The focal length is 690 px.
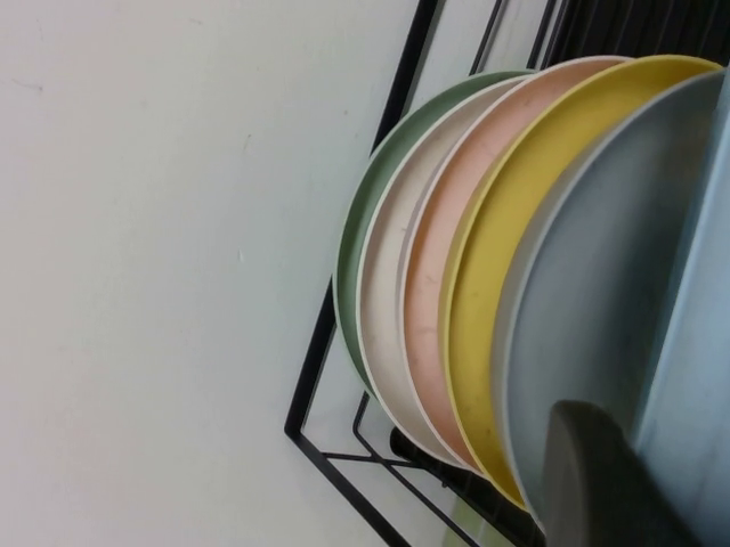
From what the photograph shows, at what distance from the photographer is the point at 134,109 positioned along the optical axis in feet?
1.213

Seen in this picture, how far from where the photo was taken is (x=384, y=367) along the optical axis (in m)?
0.301

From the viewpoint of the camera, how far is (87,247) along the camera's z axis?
1.224 feet

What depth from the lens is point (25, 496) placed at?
385 mm

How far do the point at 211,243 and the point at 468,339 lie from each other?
209 millimetres

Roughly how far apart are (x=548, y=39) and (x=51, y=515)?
44.3 centimetres

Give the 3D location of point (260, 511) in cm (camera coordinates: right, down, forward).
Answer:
(-6.9, 15.7, 47.7)

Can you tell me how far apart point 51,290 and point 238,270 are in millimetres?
105

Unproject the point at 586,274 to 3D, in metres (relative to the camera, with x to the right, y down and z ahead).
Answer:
(0.080, -0.003, 0.246)

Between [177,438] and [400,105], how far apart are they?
25.4cm

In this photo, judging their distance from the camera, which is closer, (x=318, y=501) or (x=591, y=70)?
(x=591, y=70)

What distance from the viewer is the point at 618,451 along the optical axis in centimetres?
9.3

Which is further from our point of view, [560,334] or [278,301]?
[278,301]

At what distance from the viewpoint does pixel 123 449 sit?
1.344 ft

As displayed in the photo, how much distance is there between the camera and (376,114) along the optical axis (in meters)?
0.447

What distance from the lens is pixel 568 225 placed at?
236mm

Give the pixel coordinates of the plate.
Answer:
(698, 343)

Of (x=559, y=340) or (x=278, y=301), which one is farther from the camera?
(x=278, y=301)
